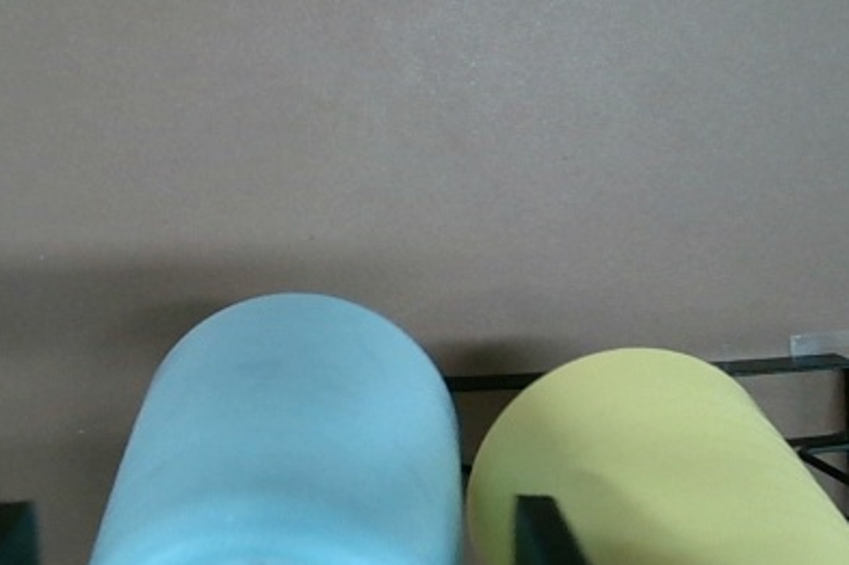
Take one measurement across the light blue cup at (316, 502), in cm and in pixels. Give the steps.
Physical size ≈ 6.1 cm
Edge pixels: (109, 502), (460, 502)
Size in the image = 460 - 109 = 351 px
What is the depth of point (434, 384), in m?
0.183
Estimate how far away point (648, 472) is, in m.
0.155
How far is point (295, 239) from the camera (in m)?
0.277
